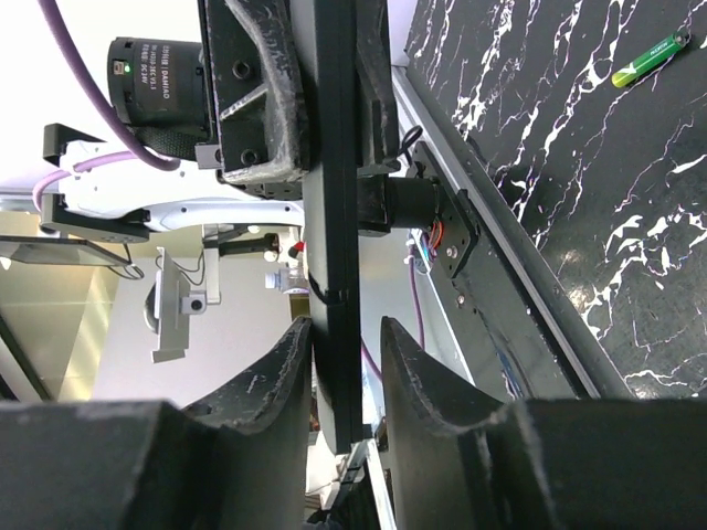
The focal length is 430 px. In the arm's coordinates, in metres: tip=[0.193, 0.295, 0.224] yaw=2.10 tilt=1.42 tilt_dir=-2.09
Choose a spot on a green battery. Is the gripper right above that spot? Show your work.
Green battery: at (668, 46)
Where the gripper would land: right of the picture
Error right in the picture: about -0.022 m
Error up in the picture: about 0.161 m
Picture right, in the arm's axes = (cos(yaw), sin(yaw)) = (cos(2.10), sin(2.10)) = (-0.505, 0.863)
Picture up, in the arm's axes = (-sin(yaw), cos(yaw)) = (-0.863, -0.505)
Move = error right * picture right + error up * picture up = -0.022 * (-0.505, 0.863) + 0.161 * (-0.863, -0.505) = (-0.128, -0.100) m
Goal = tip + move = (0.193, 0.295) + (-0.128, -0.100) = (0.065, 0.195) m
Distance to move = sqrt((-0.128)^2 + (-0.100)^2) = 0.162 m
Lined up (within 0.02 m)? 0.162 >= 0.02, so no
